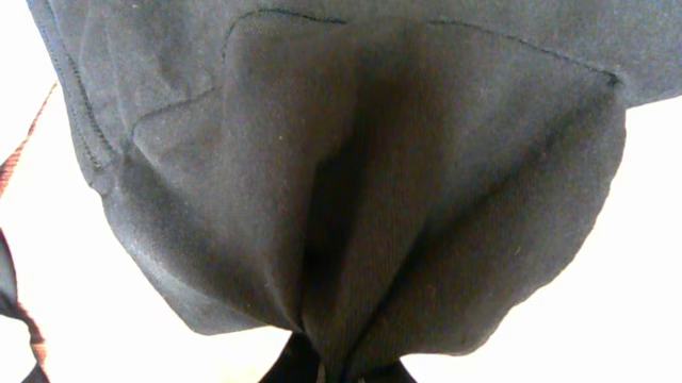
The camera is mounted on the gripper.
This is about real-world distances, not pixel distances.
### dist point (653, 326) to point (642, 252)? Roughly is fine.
2 inches.

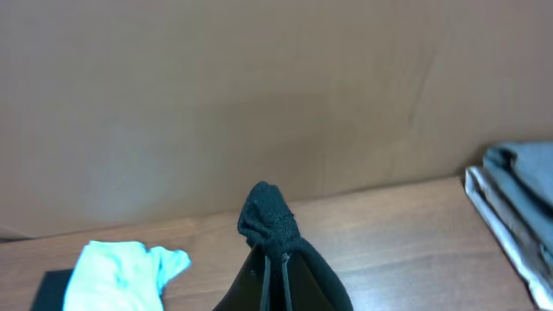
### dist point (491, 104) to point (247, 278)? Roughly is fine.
21 inches.

